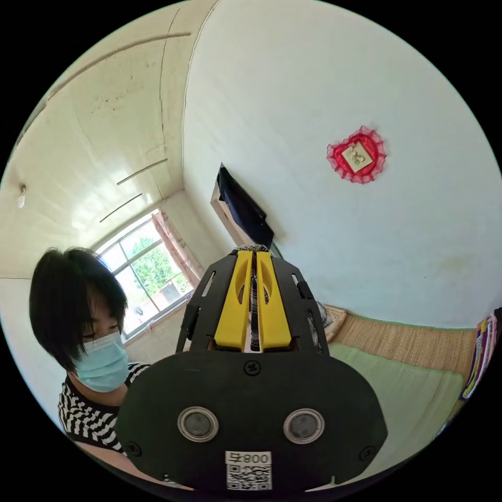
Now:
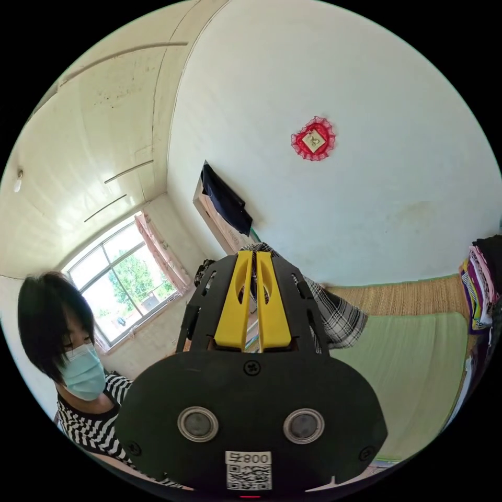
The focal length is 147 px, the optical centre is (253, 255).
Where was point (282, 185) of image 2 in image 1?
[311, 204]
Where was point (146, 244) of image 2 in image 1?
[163, 242]
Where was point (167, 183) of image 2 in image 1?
[183, 180]
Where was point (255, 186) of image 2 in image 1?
[279, 200]
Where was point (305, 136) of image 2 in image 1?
[346, 150]
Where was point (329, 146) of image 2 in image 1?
[377, 168]
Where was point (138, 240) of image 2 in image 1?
[155, 238]
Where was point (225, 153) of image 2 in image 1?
[244, 158]
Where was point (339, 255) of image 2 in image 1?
[366, 287]
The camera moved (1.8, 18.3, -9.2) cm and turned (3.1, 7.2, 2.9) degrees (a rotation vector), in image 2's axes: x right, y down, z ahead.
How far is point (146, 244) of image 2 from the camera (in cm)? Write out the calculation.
Same point in image 1: (163, 242)
Lens distortion: too large to triangulate
Depth by eye ≈ 239.7 cm
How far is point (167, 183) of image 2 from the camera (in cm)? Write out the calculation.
Same point in image 1: (183, 180)
Lens distortion: too large to triangulate
Depth by eye ≈ 218.8 cm
